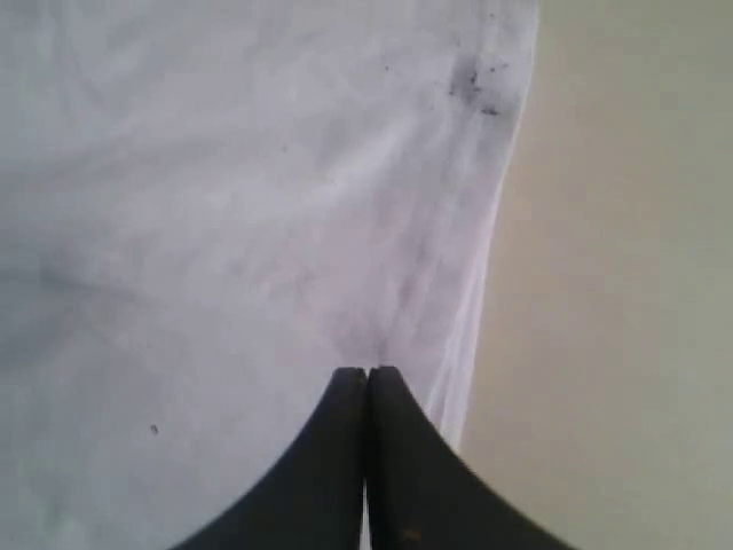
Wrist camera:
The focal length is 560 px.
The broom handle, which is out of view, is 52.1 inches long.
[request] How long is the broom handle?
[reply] 52.1 inches
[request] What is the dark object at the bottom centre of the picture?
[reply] The gripper's jaws
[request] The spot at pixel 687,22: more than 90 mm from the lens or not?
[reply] Yes
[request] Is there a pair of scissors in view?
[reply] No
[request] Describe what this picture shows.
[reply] A black gripper is above a pale, wrinkled cloth with some dark marks, lying on a plain beige surface.
